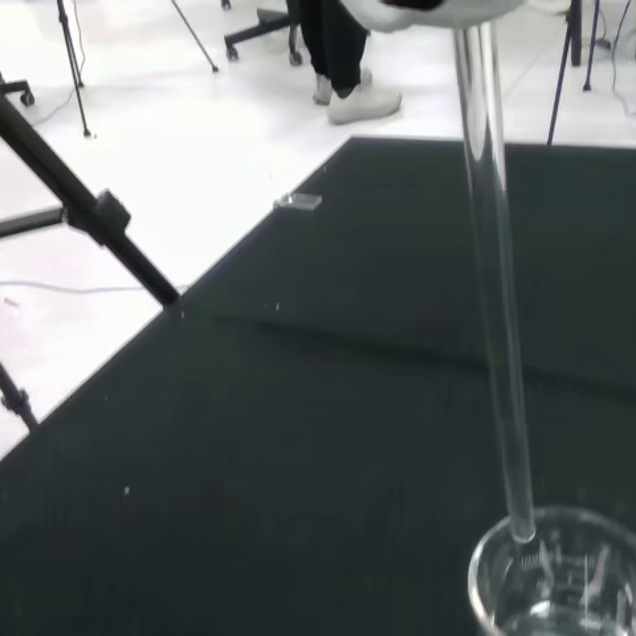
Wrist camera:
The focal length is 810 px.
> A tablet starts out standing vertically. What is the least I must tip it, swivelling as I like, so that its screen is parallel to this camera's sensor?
About 35 deg.
